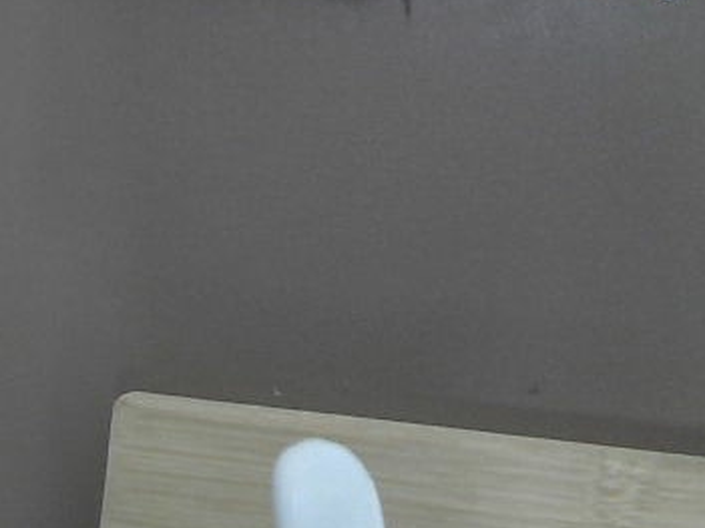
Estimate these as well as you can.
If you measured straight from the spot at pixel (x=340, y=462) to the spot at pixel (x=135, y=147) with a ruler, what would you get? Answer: 6.5 in.
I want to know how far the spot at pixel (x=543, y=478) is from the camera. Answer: 10.4 in.
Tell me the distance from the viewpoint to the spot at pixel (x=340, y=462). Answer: 6.1 in.
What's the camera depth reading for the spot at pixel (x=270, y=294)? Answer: 11.3 in.
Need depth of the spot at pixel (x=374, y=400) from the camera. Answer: 11.2 in.
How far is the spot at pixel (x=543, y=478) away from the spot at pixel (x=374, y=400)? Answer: 2.1 in.
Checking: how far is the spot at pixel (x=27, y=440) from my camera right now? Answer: 11.3 in.
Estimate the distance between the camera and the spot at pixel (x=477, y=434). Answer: 10.6 in.
